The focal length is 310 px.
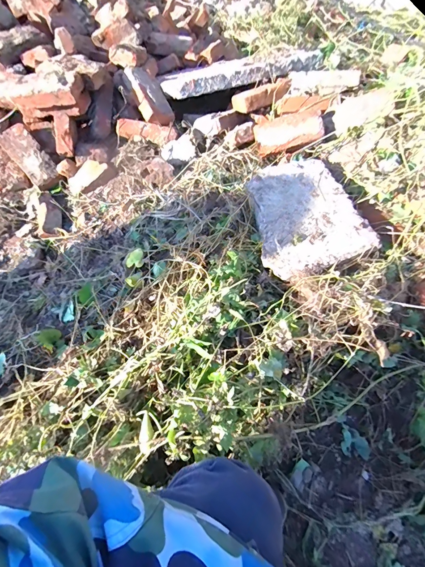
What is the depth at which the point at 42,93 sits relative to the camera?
41.85 inches

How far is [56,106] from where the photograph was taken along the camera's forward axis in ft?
3.593

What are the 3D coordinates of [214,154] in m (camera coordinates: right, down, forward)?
(0.009, -0.452, 1.091)

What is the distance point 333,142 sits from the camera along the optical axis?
3.694ft

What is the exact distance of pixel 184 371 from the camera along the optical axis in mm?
701

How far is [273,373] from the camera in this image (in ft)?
1.925

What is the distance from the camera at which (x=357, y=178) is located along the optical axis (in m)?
1.005

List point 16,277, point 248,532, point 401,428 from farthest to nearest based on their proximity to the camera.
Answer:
point 16,277 → point 401,428 → point 248,532

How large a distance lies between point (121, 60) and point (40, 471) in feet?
4.770

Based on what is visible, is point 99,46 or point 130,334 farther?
point 99,46

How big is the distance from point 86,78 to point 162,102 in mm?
273

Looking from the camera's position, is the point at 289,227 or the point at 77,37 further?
the point at 77,37

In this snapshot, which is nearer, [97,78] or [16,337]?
[16,337]

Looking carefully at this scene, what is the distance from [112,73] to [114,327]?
1.019 m

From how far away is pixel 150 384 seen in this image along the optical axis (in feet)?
2.420

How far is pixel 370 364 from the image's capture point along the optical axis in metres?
0.811

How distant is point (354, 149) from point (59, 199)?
1.092m

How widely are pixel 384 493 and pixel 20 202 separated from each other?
4.615ft

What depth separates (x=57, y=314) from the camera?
934 millimetres

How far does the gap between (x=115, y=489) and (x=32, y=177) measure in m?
1.196

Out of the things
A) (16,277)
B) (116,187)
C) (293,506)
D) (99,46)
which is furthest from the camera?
(99,46)

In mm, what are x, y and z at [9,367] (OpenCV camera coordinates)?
(-522, 217, 801)

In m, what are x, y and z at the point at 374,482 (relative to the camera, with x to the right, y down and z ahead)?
(0.360, 0.441, 0.690)
